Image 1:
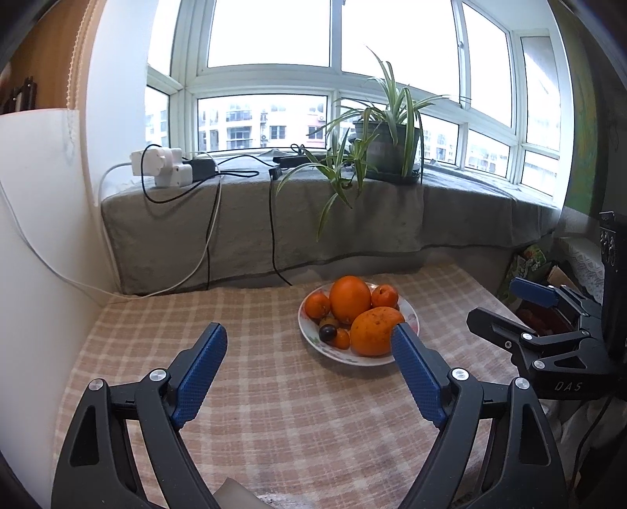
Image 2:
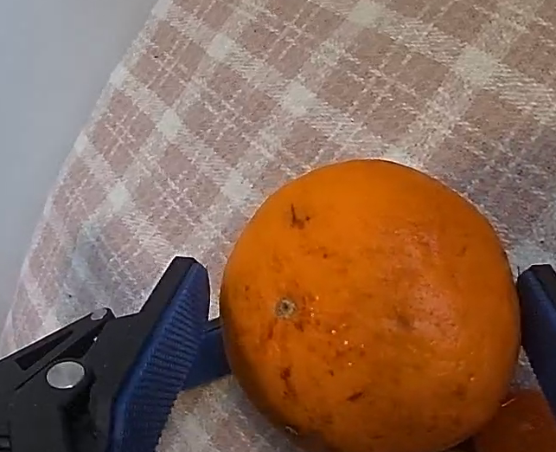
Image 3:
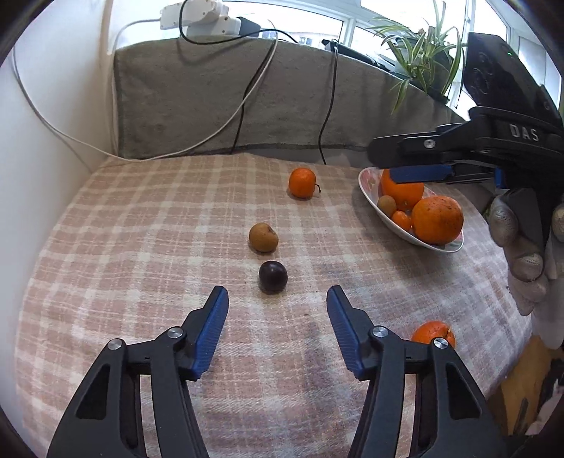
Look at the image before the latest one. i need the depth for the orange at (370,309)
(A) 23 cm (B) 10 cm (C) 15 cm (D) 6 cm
B
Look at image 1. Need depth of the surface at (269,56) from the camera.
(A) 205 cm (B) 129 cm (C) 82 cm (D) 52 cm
C
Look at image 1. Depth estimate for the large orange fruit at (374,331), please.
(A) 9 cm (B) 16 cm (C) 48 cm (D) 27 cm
D
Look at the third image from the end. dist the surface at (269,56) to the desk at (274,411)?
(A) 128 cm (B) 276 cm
A
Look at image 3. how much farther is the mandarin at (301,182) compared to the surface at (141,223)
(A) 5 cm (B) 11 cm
A
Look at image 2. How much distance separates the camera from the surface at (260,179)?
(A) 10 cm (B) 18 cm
B
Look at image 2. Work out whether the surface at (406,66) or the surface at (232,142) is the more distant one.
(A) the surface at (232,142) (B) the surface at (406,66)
A
